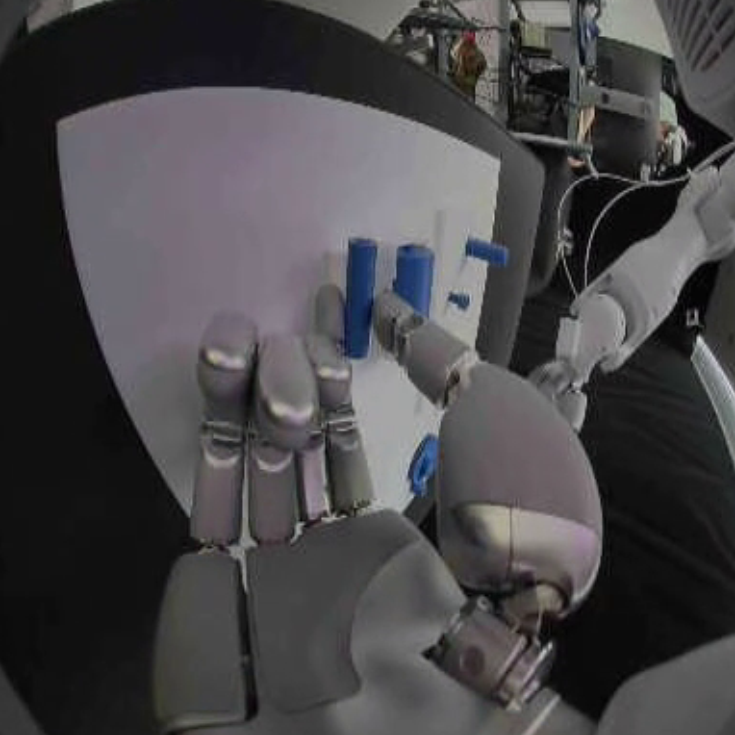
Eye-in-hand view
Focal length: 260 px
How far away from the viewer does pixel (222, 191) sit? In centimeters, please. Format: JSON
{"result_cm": 8.7}

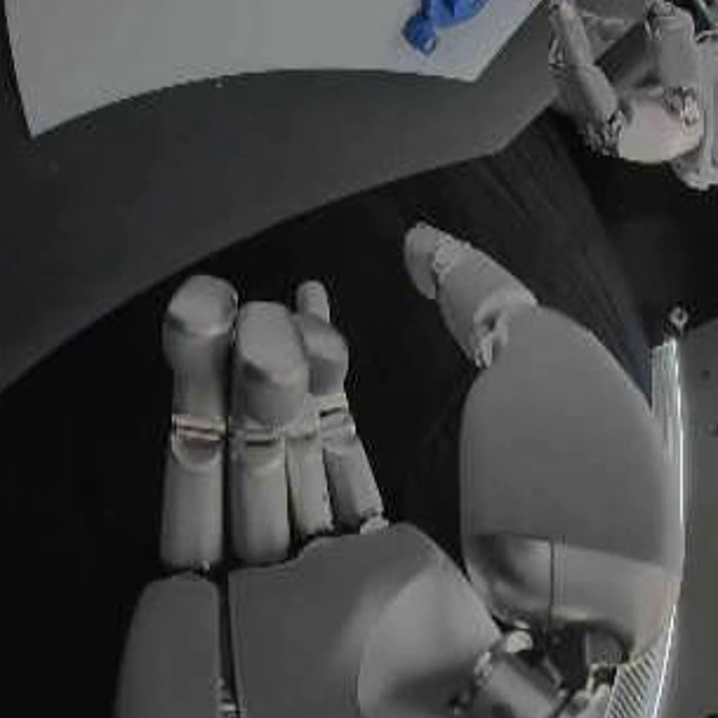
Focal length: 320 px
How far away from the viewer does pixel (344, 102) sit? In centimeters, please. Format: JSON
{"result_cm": 22.7}

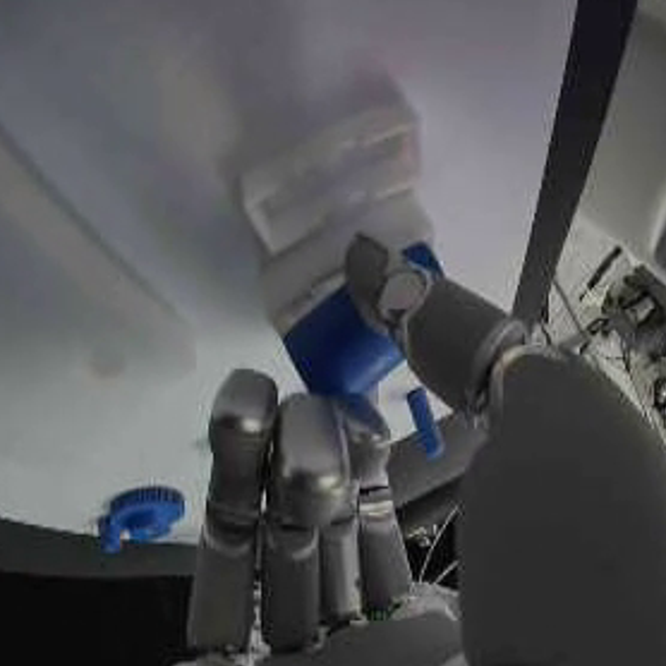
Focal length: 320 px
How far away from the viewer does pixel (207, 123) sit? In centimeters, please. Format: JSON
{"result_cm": 8.7}

